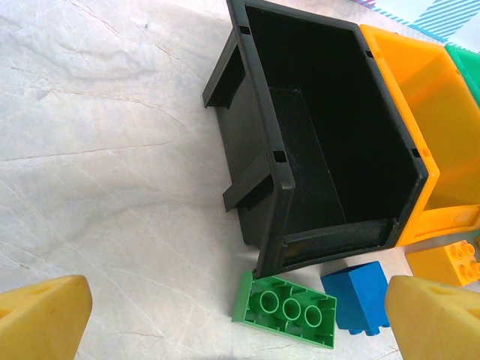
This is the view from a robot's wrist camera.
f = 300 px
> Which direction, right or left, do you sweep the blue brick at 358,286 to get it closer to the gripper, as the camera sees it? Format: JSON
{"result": "left"}
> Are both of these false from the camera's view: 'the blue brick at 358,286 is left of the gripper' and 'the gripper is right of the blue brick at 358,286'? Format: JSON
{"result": "yes"}
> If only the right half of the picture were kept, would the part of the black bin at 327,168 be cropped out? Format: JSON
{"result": "no"}
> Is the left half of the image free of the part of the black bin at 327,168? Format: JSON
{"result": "yes"}
